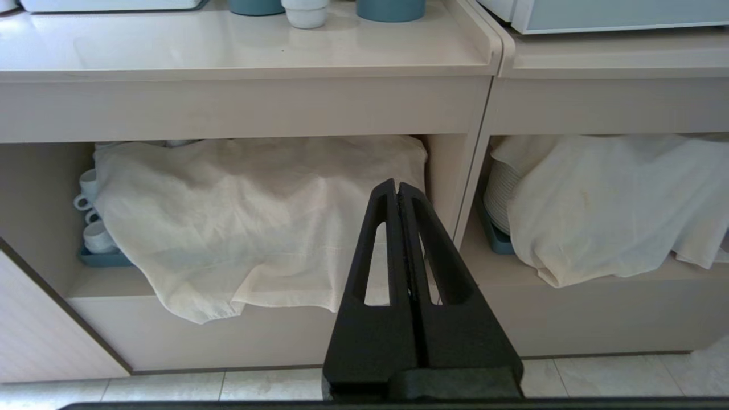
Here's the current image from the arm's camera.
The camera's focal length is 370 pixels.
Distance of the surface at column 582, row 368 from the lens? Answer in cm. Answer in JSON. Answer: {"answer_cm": 106.4}
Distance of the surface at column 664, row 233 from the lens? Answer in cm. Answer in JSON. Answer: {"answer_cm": 79.8}
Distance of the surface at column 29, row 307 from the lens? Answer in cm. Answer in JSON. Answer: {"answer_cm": 76.4}
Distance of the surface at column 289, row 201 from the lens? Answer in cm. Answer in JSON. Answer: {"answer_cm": 73.8}
